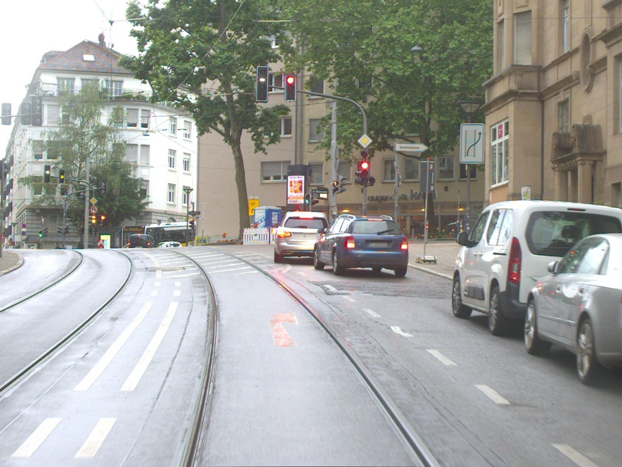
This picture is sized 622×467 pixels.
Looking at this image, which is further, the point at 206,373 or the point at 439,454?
the point at 206,373

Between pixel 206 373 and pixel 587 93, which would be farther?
pixel 587 93

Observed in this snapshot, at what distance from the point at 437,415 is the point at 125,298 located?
12550 millimetres

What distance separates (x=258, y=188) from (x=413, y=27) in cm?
1582

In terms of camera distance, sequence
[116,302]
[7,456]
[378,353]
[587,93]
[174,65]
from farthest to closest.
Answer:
[174,65] > [587,93] > [116,302] > [378,353] > [7,456]

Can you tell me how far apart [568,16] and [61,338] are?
30053 mm

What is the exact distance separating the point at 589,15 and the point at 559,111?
13.2 ft

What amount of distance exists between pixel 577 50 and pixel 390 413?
3344cm

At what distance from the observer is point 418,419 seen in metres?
9.68

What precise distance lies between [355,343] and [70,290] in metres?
9.89

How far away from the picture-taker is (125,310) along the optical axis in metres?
19.1

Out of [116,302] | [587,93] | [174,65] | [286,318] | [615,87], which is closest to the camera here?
[286,318]

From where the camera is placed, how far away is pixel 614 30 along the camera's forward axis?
3704cm

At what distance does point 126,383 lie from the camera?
11495 millimetres

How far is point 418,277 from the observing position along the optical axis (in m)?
30.8

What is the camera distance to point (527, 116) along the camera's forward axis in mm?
43135

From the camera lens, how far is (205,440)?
29.1 feet

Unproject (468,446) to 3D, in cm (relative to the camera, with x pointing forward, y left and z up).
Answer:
(864, -102, -137)

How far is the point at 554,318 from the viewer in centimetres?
1441

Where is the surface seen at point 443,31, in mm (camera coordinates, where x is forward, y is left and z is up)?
(68844, -6835, 10352)

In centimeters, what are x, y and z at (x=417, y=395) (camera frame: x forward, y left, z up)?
(1095, -87, -132)

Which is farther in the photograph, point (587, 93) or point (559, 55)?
point (559, 55)

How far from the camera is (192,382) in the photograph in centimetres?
1144
